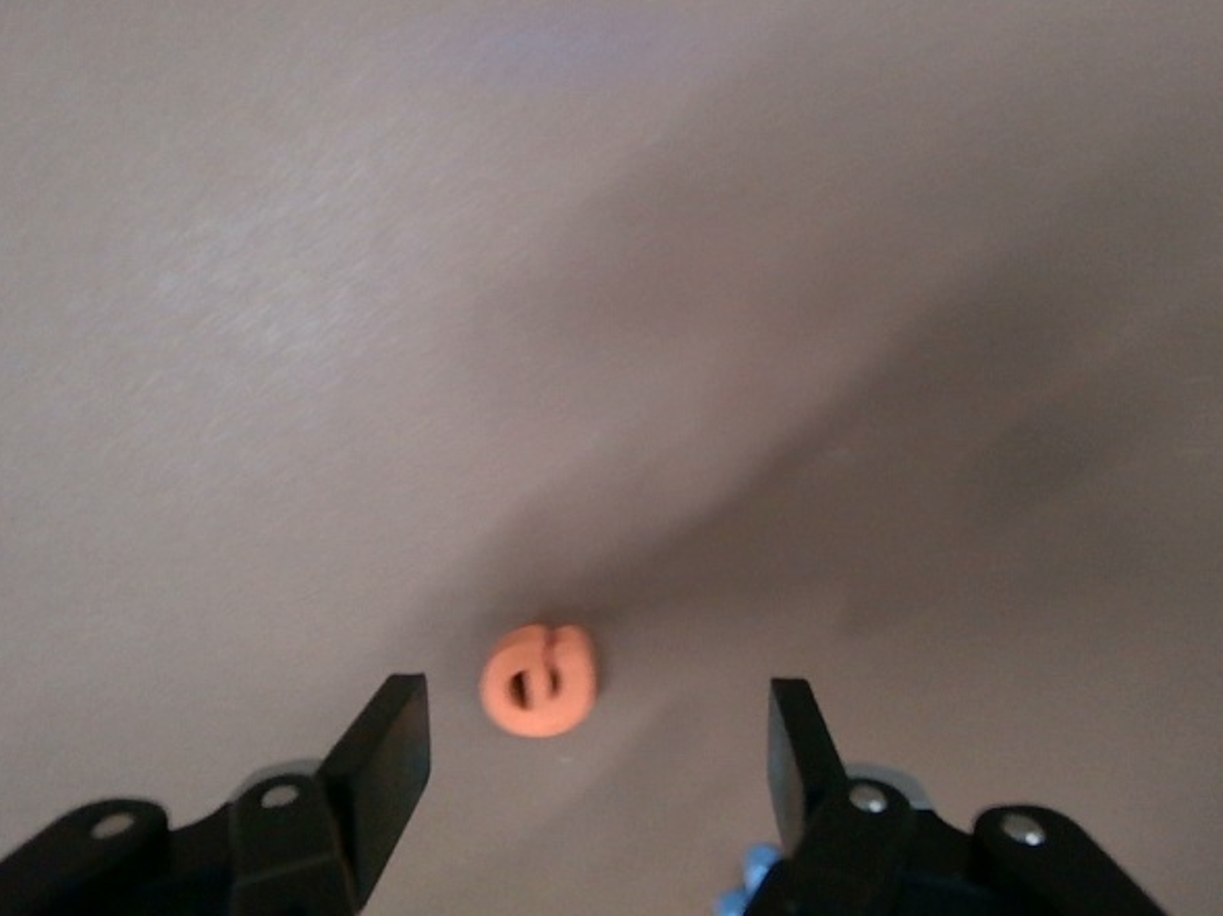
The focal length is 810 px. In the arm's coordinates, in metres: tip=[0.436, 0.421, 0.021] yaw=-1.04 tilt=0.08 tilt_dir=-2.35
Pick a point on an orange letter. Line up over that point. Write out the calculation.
Orange letter: at (538, 680)
Going straight down, the gripper lands at: (608, 645)
Error right in the image ≈ -0.016 m
Error up in the image ≈ -0.003 m
Image right, in the arm's axes = (cos(yaw), sin(yaw)) = (cos(-1.04), sin(-1.04)) = (0.506, -0.862)
Image up, in the arm's axes = (-sin(yaw), cos(yaw)) = (0.862, 0.506)
Move = error right * image right + error up * image up = -0.016 * (0.506, -0.862) + (-0.003) * (0.862, 0.506) = (-0.011, 0.012) m
New position = tip + move = (0.436, 0.421) + (-0.011, 0.012) = (0.425, 0.433) m
Length of the move = sqrt((-0.011)^2 + 0.012^2) = 0.016 m
Lined up to begin with (within 0.02 m)? 0.016 < 0.02, so yes
